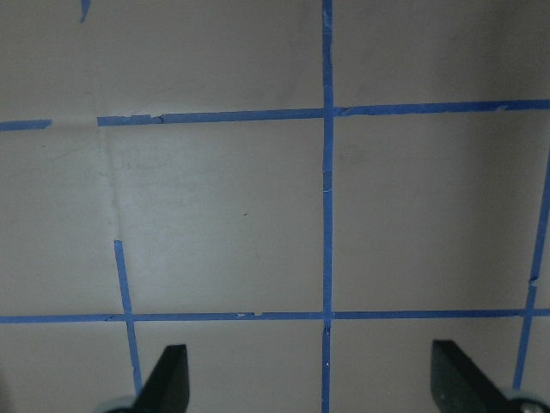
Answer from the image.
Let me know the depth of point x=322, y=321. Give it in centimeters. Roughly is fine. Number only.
49
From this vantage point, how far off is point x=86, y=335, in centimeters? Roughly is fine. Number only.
51
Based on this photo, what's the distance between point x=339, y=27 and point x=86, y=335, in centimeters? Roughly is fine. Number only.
47
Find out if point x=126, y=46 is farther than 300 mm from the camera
yes
